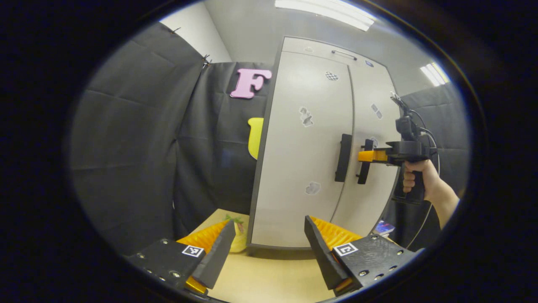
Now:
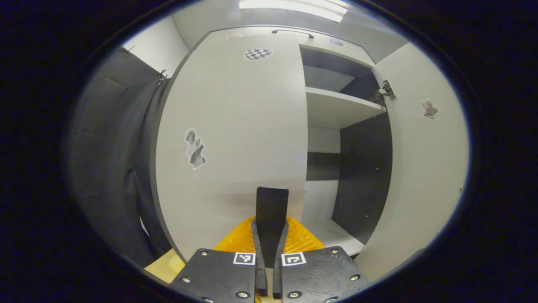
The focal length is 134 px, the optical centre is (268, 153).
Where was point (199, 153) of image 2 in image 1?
[309, 119]
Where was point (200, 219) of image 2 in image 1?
[302, 155]
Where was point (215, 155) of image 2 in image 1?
[317, 121]
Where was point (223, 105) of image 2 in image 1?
[320, 99]
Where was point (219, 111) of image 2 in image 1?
[318, 101]
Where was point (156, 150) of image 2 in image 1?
[276, 114]
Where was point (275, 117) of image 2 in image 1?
[342, 109]
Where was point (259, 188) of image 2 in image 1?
[342, 134]
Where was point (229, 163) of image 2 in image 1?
[323, 126]
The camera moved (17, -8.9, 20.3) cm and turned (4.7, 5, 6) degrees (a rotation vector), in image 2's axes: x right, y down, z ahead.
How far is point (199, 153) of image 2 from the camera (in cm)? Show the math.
In image 1: (309, 119)
Lens distortion: too large to triangulate
Depth by eye ~ 17.2 cm
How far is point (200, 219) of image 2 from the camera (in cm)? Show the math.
In image 1: (302, 155)
Lens distortion: too large to triangulate
Depth by eye ~ 16.7 cm
